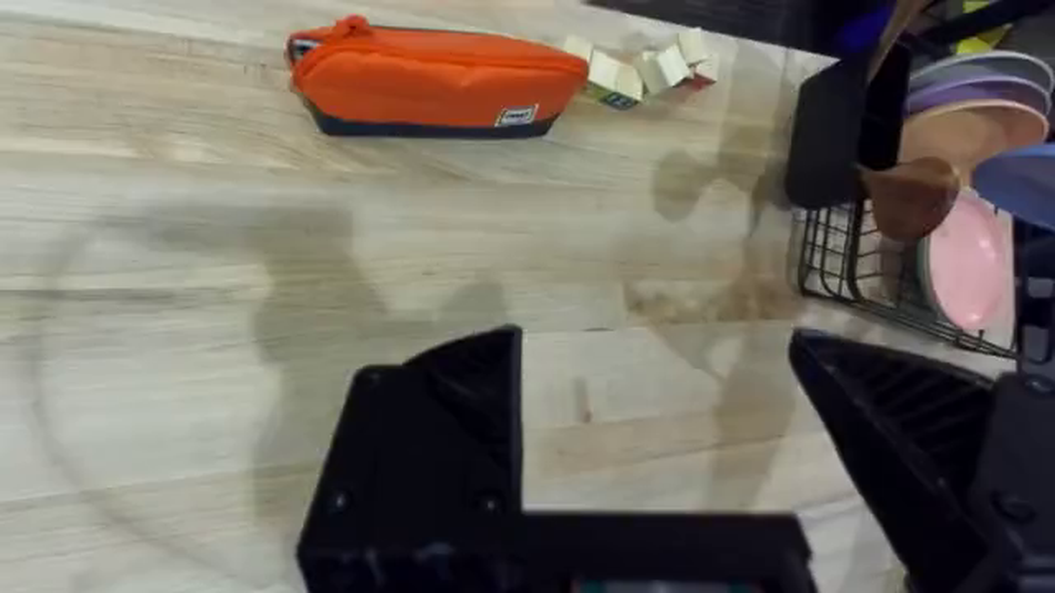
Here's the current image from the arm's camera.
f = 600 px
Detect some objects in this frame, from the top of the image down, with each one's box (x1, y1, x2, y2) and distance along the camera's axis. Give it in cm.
- orange pencil case: [287, 16, 588, 138]; 41.7 cm
- small wooden block: [678, 28, 709, 64]; 56.7 cm
- small wooden block: [562, 36, 593, 63]; 55.5 cm
- small wooden block: [635, 44, 691, 94]; 55.4 cm
- black wire dish rack: [785, 44, 1055, 364]; 58.4 cm
- black utensil holder: [785, 46, 912, 209]; 58.7 cm
- small wooden block: [587, 49, 645, 110]; 56.5 cm
- small wooden block: [687, 54, 720, 89]; 60.9 cm
- purple plate: [907, 76, 1052, 115]; 61.3 cm
- orange plate: [900, 99, 1048, 183]; 68.5 cm
- wooden spoon: [859, 156, 961, 242]; 47.9 cm
- pink plate: [926, 188, 1014, 329]; 80.3 cm

